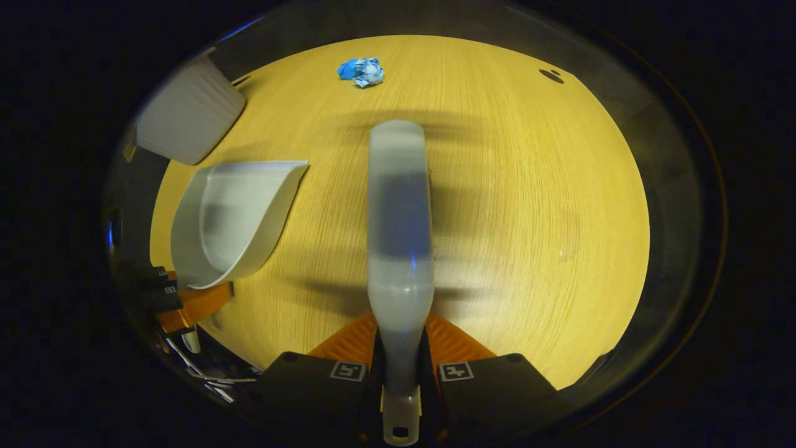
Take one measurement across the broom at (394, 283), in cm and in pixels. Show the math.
Actual size ≈ 3.5 cm
Edge pixels: (368, 284), (433, 282)
Size in the image = √((433 - 368)² + (284 - 282)²) = 65 px
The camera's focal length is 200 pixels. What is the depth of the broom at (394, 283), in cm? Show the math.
Depth = focal length × actual size / size in the image = 200 × 3.5 / 65 = 10.8 cm
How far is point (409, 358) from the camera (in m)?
0.092
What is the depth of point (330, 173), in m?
0.166
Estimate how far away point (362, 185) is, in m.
0.161
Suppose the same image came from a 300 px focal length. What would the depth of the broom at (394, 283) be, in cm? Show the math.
Depth = focal length × actual size / size in the image = 300 × 3.5 / 65 = 16.2 cm
